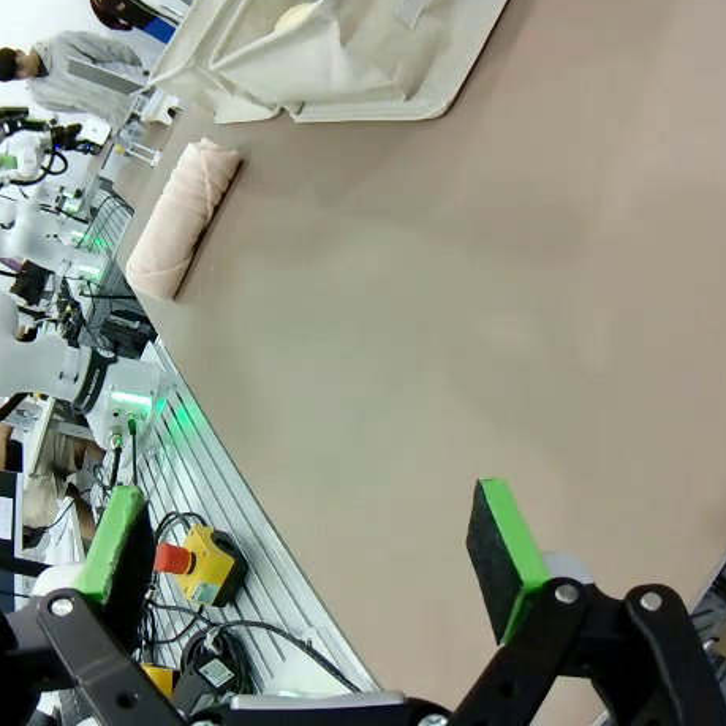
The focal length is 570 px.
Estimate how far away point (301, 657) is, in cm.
53.5
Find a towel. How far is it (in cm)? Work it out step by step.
Position in the image: (158, 263)
Edge pixels: (144, 292), (216, 145)
Size in pixels = √((216 − 144)² + (292 − 145)²) = 164 px
Real size ≈ 21.3 cm
Depth = focal length × real size / size in pixels = 570 × 21.3 / 164 = 74.0 cm
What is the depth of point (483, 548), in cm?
12.3
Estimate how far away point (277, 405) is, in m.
0.46
